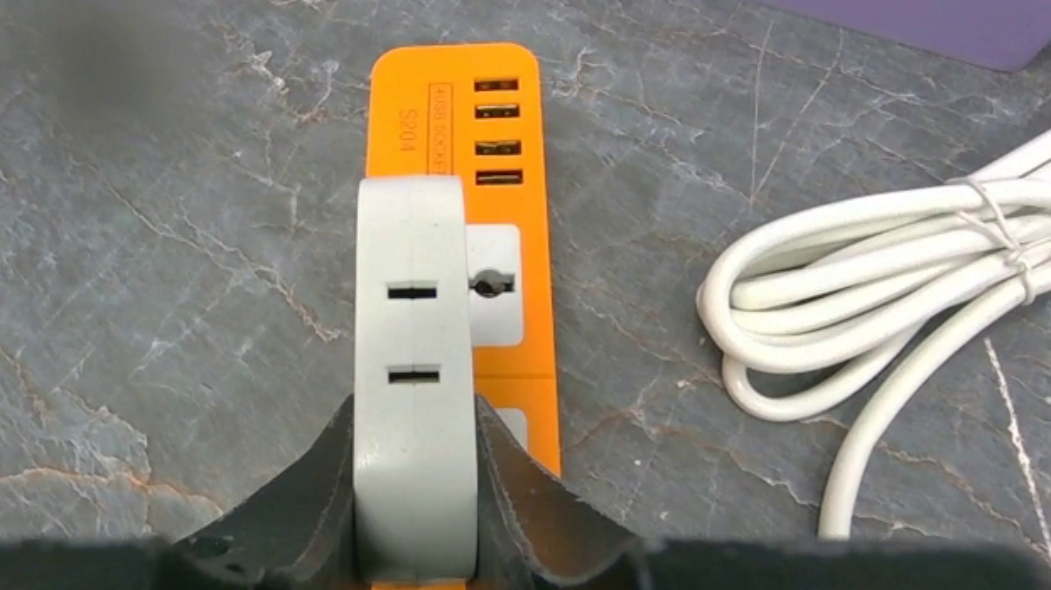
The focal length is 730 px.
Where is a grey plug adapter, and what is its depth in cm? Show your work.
Location: (412, 358)
Edge pixels: (415, 177), (415, 582)
Size in the image = 582 − 177 = 405 px
Physical size ≈ 6.0 cm
Depth = focal length × physical size / size in the image = 730 × 6.0 / 405 = 10.8 cm
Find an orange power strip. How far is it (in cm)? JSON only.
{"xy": [464, 139], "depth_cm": 20.1}
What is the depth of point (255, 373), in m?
0.211
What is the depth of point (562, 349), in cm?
20.9
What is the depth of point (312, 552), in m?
0.076
